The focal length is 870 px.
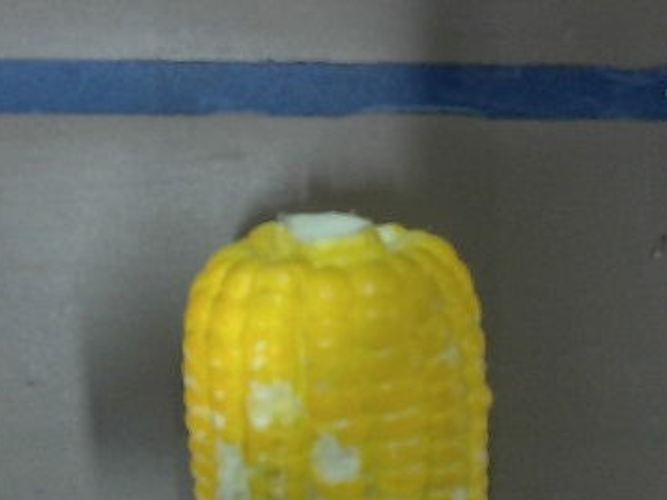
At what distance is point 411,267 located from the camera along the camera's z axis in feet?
0.444

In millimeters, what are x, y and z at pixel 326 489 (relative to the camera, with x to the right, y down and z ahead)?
(-1, 35, 125)

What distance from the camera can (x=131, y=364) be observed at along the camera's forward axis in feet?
0.562

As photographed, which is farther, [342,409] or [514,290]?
[514,290]

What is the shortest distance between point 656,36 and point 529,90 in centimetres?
2.5

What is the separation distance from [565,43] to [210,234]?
7.5 cm

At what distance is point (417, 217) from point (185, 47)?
5.3cm

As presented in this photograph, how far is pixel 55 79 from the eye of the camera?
0.160 metres

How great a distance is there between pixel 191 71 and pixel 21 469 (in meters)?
0.088

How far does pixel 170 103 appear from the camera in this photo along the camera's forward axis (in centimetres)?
16.1

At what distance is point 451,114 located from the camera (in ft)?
0.534

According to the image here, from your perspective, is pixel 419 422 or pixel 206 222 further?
pixel 206 222

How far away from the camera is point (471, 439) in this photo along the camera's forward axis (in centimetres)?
13.7

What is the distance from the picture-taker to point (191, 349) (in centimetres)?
13.7

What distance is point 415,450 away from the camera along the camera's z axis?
0.128 metres

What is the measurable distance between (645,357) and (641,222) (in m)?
0.027

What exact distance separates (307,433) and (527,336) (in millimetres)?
65

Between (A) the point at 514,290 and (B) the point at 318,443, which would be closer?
(B) the point at 318,443

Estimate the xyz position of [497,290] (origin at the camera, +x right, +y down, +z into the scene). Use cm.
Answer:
(3.2, 0.8, 17.0)

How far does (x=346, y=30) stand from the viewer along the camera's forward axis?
15.9 cm

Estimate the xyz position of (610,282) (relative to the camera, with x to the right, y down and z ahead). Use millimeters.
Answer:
(54, 6, 170)
